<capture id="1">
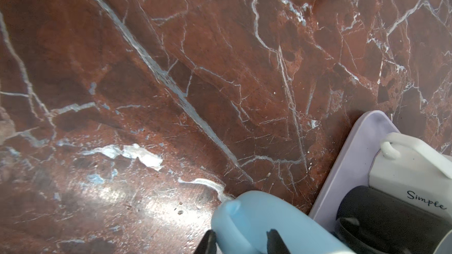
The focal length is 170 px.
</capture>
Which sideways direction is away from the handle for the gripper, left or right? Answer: left
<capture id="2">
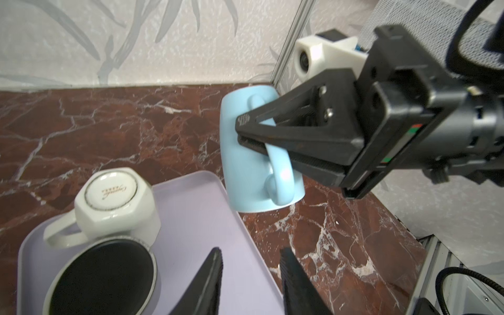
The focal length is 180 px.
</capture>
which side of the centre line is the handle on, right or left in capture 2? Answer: left
